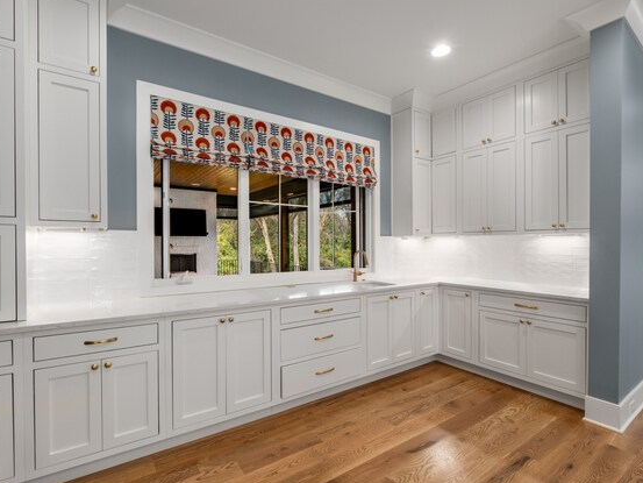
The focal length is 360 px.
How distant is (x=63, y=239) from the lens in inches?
91.8

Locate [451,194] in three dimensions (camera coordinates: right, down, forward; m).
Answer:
(1.46, -0.52, 3.99)

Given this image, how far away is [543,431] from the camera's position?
8.08 ft

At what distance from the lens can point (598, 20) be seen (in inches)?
98.0

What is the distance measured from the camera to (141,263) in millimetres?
2568

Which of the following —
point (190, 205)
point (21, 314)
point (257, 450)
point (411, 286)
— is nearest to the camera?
point (21, 314)

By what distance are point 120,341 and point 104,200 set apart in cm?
87

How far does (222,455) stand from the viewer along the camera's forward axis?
2.18 meters

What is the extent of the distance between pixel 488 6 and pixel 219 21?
195 cm

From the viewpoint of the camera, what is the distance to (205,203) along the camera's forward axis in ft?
9.80

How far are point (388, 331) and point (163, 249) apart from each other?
2102mm

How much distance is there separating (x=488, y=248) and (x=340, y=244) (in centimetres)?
166

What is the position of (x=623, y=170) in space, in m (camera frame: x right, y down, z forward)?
(2.09, -0.49, 2.47)

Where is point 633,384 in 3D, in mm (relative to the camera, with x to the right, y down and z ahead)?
(2323, 1067, 2681)

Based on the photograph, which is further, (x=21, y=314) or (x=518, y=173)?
(x=518, y=173)

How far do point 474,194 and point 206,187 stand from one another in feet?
8.86

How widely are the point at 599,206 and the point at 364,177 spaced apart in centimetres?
209

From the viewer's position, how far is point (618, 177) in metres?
2.45

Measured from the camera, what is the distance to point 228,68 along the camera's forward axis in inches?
118

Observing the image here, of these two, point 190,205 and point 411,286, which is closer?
point 190,205

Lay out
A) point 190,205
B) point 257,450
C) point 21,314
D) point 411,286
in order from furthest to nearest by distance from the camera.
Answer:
point 411,286 → point 190,205 → point 257,450 → point 21,314

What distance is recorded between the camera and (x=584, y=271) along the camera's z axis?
3.26 meters
